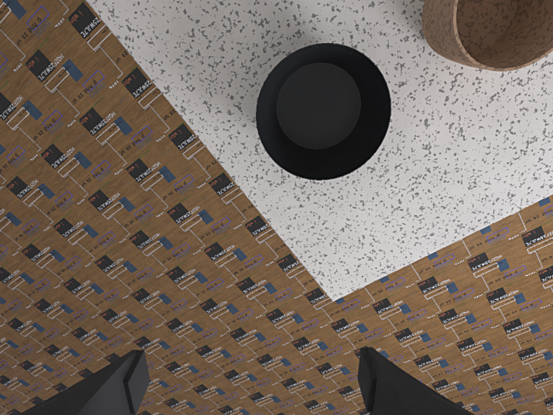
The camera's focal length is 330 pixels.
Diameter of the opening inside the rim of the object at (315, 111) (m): 0.162
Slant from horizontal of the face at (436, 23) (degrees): 87
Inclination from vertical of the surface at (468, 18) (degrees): 90
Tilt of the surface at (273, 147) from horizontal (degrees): 72
